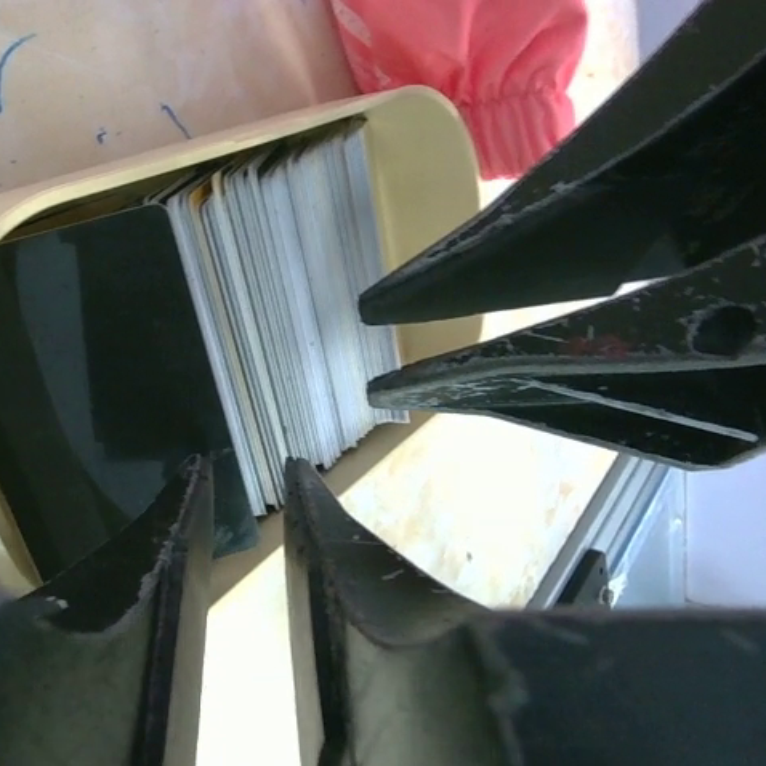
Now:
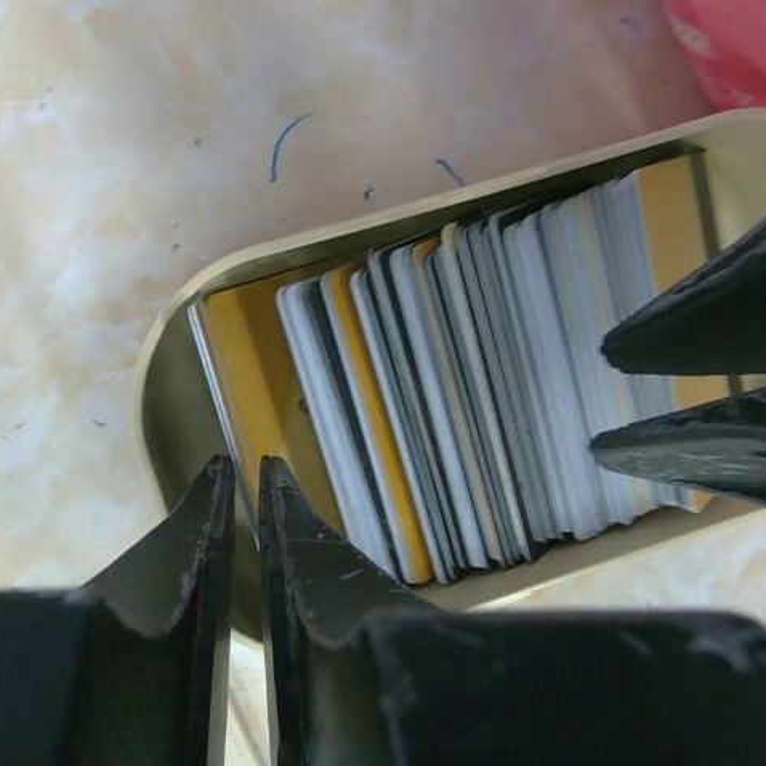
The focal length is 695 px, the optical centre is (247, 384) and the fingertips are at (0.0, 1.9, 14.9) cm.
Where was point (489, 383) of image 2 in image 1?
[258, 333]
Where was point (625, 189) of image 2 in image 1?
[353, 147]
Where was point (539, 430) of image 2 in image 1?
[297, 375]
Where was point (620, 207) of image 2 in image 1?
[349, 163]
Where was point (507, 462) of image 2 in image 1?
[276, 408]
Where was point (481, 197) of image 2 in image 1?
[248, 148]
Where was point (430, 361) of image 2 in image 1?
[208, 312]
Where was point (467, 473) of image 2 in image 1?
[245, 424]
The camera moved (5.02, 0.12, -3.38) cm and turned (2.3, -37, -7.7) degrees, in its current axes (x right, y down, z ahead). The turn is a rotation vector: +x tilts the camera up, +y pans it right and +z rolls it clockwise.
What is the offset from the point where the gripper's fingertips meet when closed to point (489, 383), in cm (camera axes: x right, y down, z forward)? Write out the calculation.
Same point in image 1: (258, 333)
Lens distortion: small
Without the rotation = (258, 333) rotated by (-2.3, 37, 7.7) degrees = (793, 391)
Parallax in x = 793 − 489 = 304 px
Pixels from centre = 793 − 247 = 546 px
Depth = (focal length × move right − pixels from centre × move ahead) ÷ parallax = (695 × 5.02 − 546 × (-3.38)) ÷ 304 = (3488.9 − (-1845.48)) ÷ 304 = 5334.38 ÷ 304 = 17.5 cm
Right of the camera = (x − centre x) × depth ÷ focal length = (489 − 247) × 17.5 ÷ 695 = 6.1 cm
Down from the camera = (y − centre y) × depth ÷ focal length = (383 − 384) × 17.5 ÷ 695 = 0.0 cm
From the fingertips = (right, down, depth) − fingertips = (6.1, 0.0, 17.5) − (0.0, 1.9, 14.9) = (6.1, -1.9, 2.6) cm
Between the fingers? no
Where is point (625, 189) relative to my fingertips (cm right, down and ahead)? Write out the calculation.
Same point in image 1: (353, 147)
Lens distortion: small
Without the rotation = (353, 147) rotated by (-2.3, 37, 7.7) degrees = (1001, 146)
Parallax in x = 1001 − 625 = 376 px
Pixels from centre = 1001 − 247 = 754 px
Depth = (focal length × move right − pixels from centre × move ahead) ÷ parallax = (695 × 5.02 − 754 × (-3.38)) ÷ 376 = (3488.9 − (-2548.52)) ÷ 376 = 6037.42 ÷ 376 = 16.1 cm
Right of the camera ≈ 8.9 cm
Down from the camera ≈ -4.6 cm
From the fingertips = (right, down, depth) − fingertips = (8.9, -4.6, 16.1) − (0.0, 1.9, 14.9) = (8.9, -6.5, 1.2) cm
Between the fingers? no
